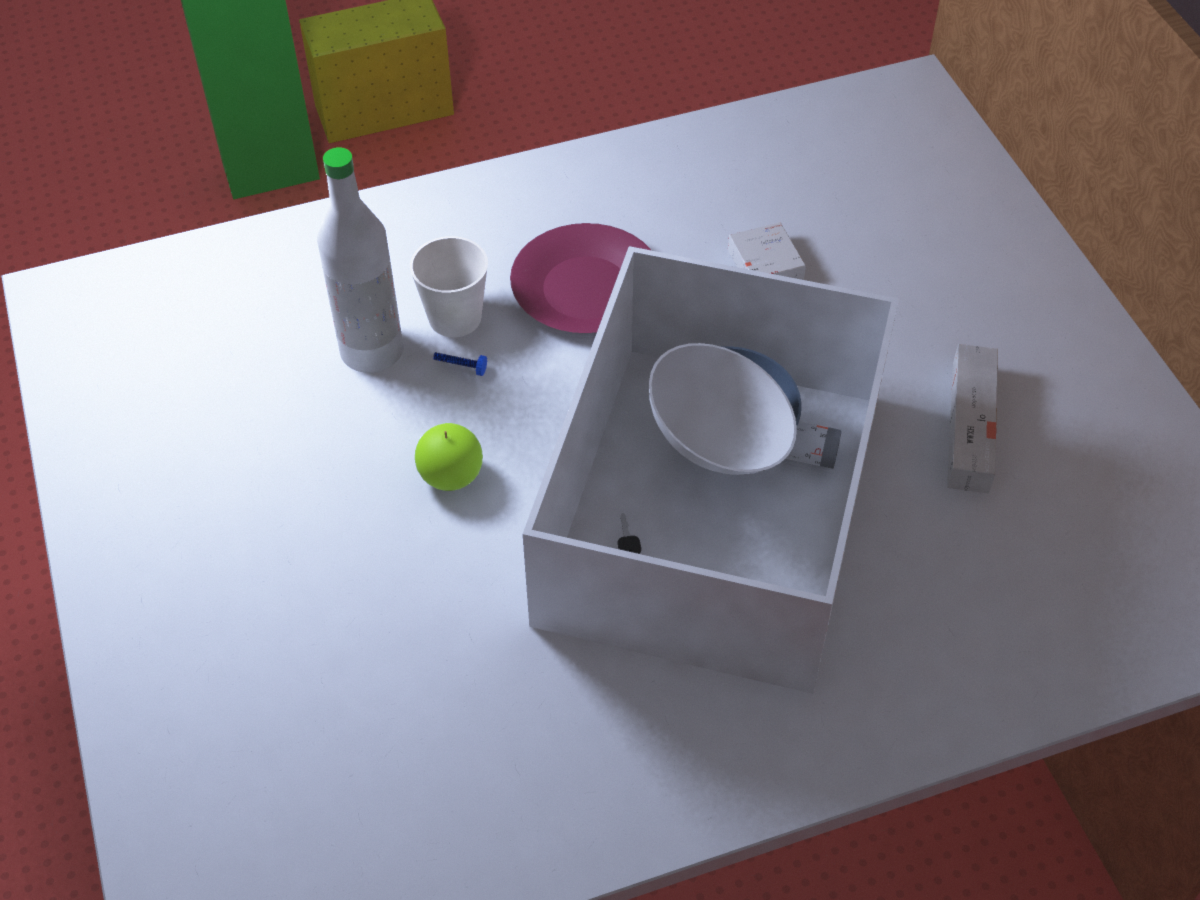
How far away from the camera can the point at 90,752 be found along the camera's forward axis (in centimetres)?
156.6

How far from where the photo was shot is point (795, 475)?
1767 millimetres

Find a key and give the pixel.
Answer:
(628,539)

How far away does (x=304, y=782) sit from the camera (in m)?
1.55

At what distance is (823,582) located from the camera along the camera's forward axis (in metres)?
1.68

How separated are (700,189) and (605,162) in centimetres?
13.3

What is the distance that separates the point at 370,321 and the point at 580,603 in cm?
43.7

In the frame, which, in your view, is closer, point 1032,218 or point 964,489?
point 964,489

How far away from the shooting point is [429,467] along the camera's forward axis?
171.5 cm

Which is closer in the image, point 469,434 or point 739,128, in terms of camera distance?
point 469,434

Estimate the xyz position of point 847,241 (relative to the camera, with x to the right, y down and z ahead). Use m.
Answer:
(0.311, -0.262, 1.995)

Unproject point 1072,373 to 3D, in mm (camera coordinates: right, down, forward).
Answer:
(555, -90, 1860)

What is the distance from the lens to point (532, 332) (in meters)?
1.90

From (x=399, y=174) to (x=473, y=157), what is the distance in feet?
0.53

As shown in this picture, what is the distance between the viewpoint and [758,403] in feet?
5.66

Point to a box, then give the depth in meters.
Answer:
[766,251], 1.945 meters

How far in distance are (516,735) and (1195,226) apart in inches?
36.30

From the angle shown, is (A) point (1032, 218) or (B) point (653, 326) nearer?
(B) point (653, 326)

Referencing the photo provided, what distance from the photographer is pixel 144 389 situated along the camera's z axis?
6.073 ft
